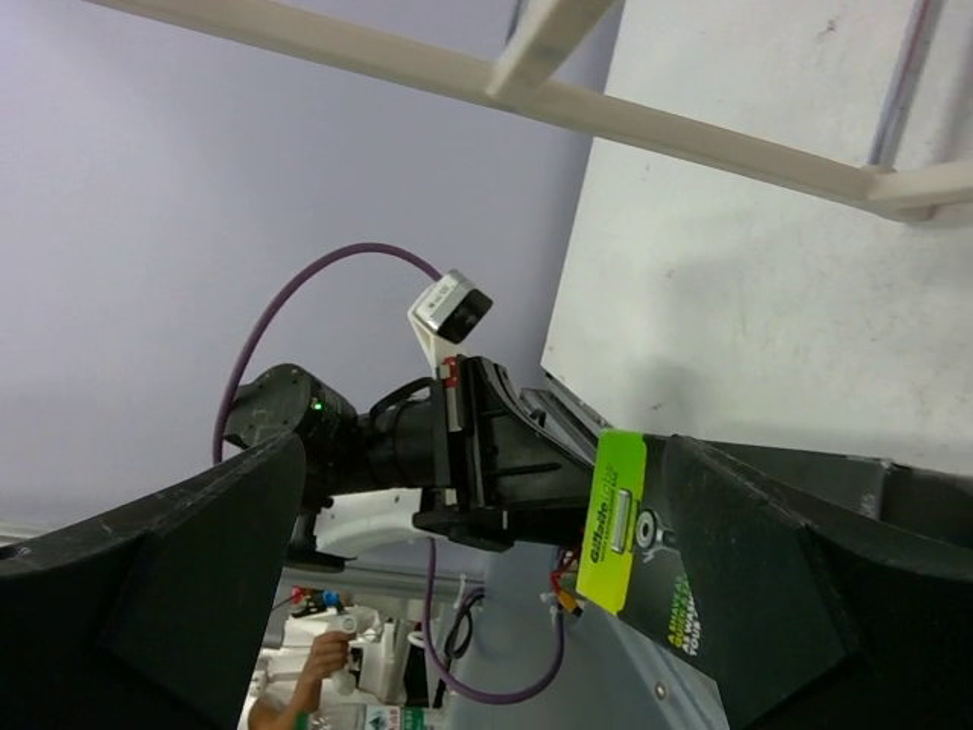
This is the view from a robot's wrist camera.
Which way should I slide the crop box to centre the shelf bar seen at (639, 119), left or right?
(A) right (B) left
(A) right
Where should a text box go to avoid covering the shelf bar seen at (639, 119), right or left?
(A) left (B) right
(A) left
